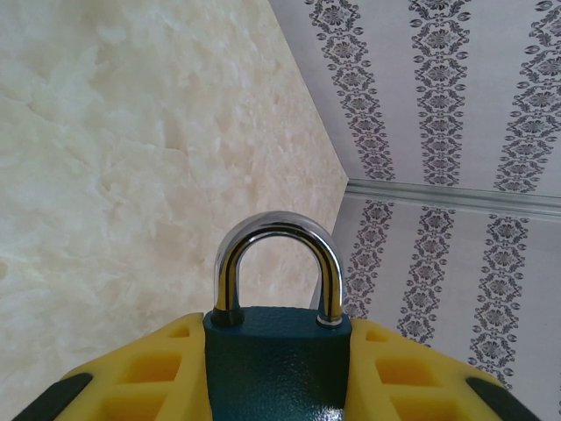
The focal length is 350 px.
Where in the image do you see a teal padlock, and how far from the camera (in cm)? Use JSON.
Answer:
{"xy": [276, 369], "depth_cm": 8.1}

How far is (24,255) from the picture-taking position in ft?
0.804

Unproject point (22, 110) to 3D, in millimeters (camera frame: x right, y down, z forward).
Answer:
(-172, -70, 232)

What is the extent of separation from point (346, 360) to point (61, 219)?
26.7 cm

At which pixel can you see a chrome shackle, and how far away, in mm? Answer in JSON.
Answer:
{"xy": [276, 222], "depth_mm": 83}

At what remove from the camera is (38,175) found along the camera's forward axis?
9.69 inches

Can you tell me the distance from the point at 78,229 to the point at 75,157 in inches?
2.27

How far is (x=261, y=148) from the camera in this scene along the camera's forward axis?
49.1 centimetres

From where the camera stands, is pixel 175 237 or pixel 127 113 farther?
pixel 175 237

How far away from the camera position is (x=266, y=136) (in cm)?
49.6

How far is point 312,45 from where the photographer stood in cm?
52.8

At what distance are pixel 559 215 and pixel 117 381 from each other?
844 mm

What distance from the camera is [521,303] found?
0.637 metres

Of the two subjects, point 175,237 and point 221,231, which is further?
point 221,231

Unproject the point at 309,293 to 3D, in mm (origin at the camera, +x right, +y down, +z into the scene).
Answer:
(74, 167, 722)

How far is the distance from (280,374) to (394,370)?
26 millimetres

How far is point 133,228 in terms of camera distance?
32.4cm

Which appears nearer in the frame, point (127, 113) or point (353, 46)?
point (127, 113)

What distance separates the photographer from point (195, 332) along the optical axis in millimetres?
82
